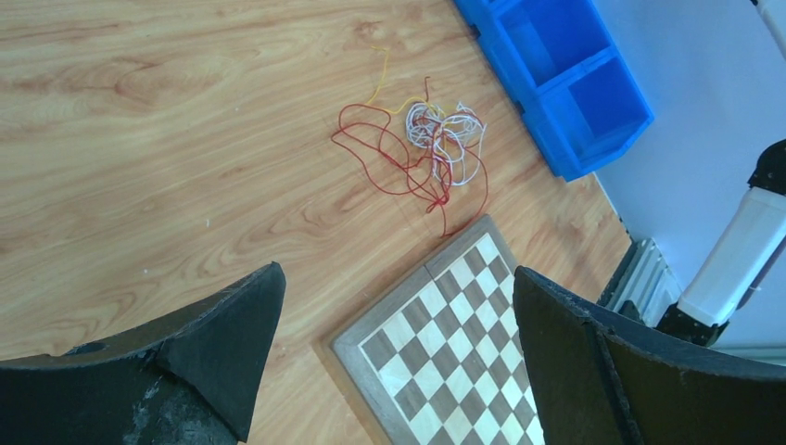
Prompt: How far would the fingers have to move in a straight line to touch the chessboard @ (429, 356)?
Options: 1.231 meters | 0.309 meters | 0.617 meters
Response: 0.309 meters

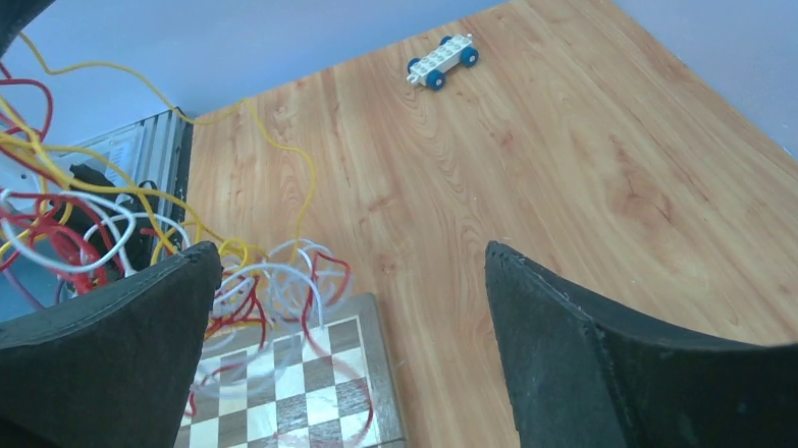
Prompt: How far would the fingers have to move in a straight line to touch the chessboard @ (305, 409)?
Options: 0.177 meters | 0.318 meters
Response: 0.318 meters

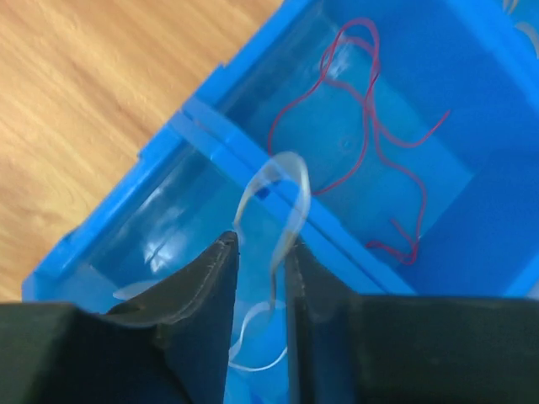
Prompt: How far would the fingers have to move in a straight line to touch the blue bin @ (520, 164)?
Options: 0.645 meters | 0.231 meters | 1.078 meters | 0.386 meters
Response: 0.231 meters

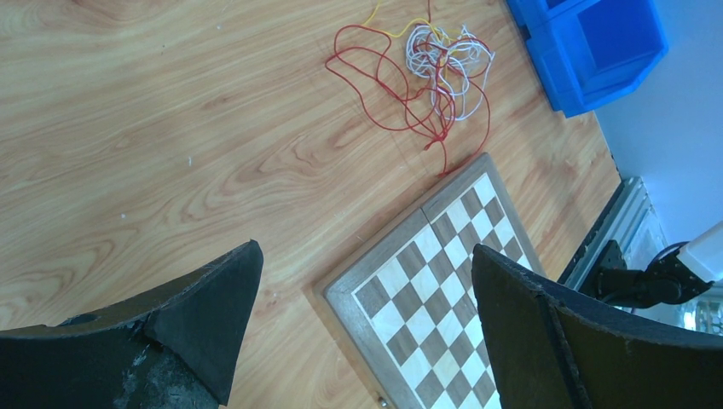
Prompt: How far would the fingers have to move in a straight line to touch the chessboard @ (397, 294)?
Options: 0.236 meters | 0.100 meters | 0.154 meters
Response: 0.236 meters

